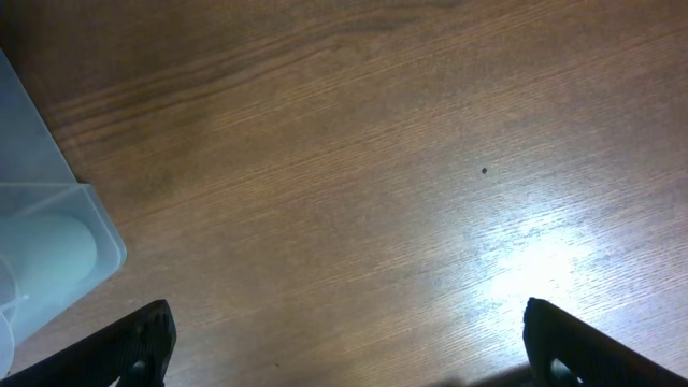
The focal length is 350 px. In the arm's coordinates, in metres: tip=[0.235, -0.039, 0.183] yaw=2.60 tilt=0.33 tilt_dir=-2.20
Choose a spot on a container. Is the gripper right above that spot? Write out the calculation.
Container: pixel (62, 252)
Spot straight below the gripper: (335, 210)
Gap right in the image ≈ -0.209 m
Gap up in the image ≈ -0.030 m
Image right, in the arm's axes = (cos(yaw), sin(yaw)) = (cos(2.60), sin(2.60)) = (-0.857, 0.516)
Image up, in the arm's axes = (-sin(yaw), cos(yaw)) = (-0.516, -0.857)
Move = gap right × image right + gap up × image up = -0.209 × (-0.857, 0.516) + (-0.030) × (-0.516, -0.857) = (0.195, -0.082) m
New position = tip + move = (0.235, -0.039) + (0.195, -0.082) = (0.430, -0.121) m
Distance to move = √(0.195² + (-0.082)²) = 0.212 m
Lined up (within 0.02 m)? 0.212 ≥ 0.02, so no
